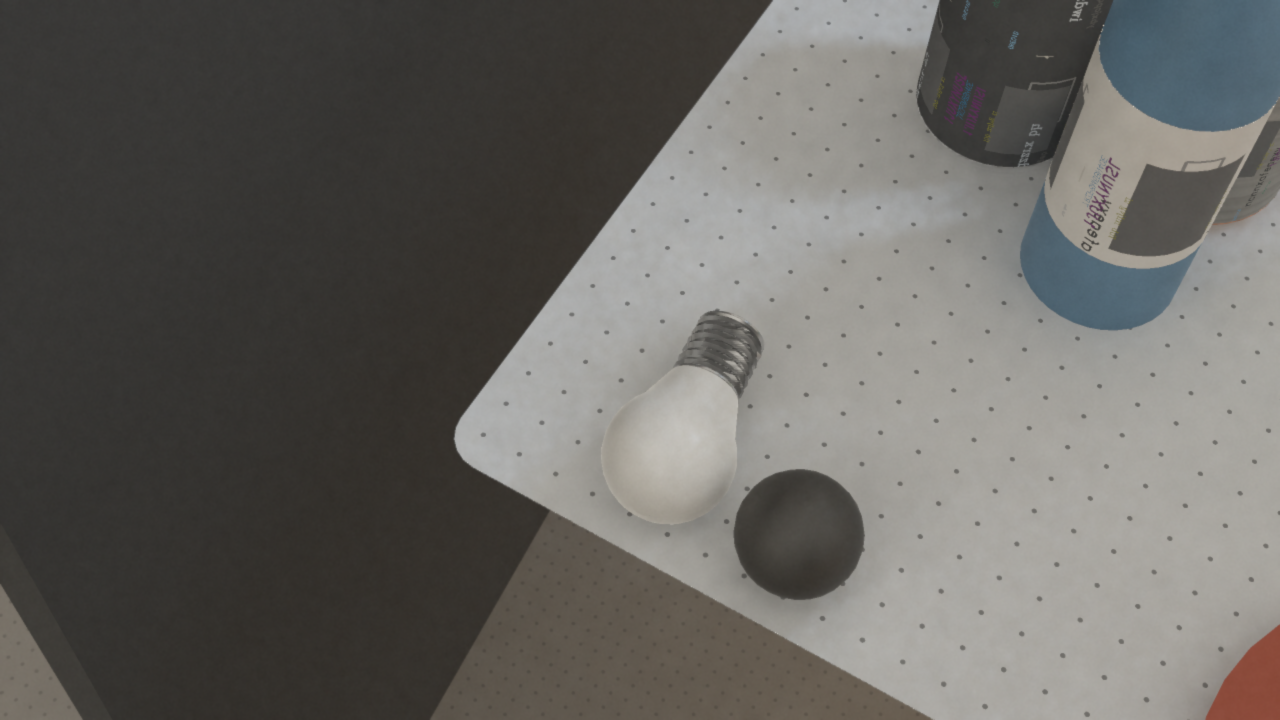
[request] What depth does the camera see the ball seen at <799, 534> at? Answer in a sentence.
[reply] It's 22.3 inches away.
[request] What depth does the camera see the spot at pixel <1047, 242> at? Answer in a sentence.
[reply] It's 25.5 inches away.
[request] What depth does the camera see the bulb seen at <684, 426> at? Answer in a sentence.
[reply] It's 22.9 inches away.
[request] What depth does the camera see the spot at pixel <1242, 715> at? Answer in a sentence.
[reply] It's 22.5 inches away.
[request] What depth does the camera see the spot at pixel <700, 151> at? Answer in a sentence.
[reply] It's 27.5 inches away.
[request] What depth does the camera see the spot at pixel <516, 383> at? Answer in a sentence.
[reply] It's 25.2 inches away.
[request] What's the z-distance of the spot at pixel <746, 517> from the camera? Tell me briefly.
[reply] Approximately 22.8 inches.
[request] Is the spot at pixel <1243, 336> less than 20 inches away from where the picture was taken? True or false?
[reply] False.
